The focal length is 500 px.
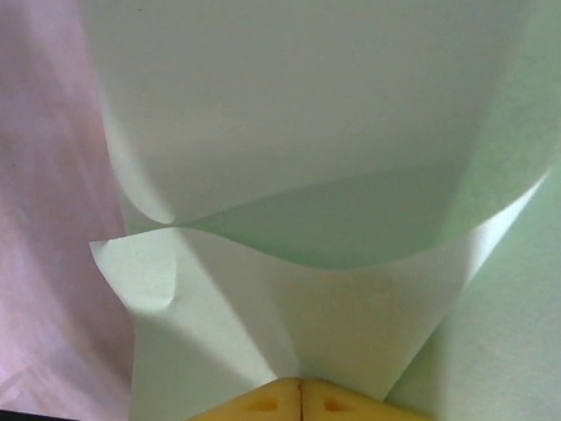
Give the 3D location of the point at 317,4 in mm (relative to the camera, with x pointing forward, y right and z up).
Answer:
(69, 5, 29)

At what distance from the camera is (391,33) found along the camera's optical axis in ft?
0.208

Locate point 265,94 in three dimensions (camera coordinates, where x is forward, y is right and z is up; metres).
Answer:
(0.080, -0.002, 0.018)

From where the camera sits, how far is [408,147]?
0.216ft

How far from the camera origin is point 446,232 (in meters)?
0.065

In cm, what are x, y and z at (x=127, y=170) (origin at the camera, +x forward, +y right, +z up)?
(11.1, -3.4, 0.9)

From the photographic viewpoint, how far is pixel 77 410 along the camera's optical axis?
0.569 feet

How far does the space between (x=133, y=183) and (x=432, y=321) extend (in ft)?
0.234

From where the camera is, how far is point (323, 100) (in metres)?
0.073

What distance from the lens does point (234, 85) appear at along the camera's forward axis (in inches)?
3.29

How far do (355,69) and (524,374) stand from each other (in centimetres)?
4.6

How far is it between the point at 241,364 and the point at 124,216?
44 mm

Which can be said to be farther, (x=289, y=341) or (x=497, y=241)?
(x=289, y=341)

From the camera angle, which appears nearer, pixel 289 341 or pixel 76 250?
pixel 289 341

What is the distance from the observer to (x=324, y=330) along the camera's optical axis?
83 mm

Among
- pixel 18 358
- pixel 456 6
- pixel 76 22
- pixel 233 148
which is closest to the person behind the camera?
pixel 456 6

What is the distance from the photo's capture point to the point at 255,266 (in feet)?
0.296

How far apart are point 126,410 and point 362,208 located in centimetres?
11.2

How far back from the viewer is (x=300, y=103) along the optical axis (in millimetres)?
76

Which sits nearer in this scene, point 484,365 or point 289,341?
point 484,365

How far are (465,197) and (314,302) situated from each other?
0.032 meters

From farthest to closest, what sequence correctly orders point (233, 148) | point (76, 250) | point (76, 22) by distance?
1. point (76, 250)
2. point (76, 22)
3. point (233, 148)
